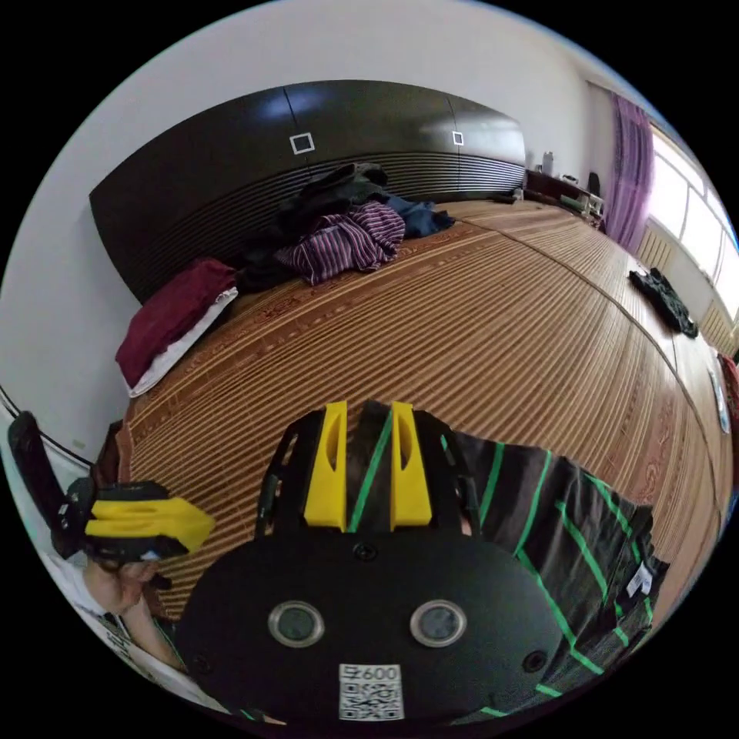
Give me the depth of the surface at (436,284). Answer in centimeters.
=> 35.7
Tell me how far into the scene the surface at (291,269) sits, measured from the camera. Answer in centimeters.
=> 44.5
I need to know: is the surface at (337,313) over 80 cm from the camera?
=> no
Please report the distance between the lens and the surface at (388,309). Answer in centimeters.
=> 33.5
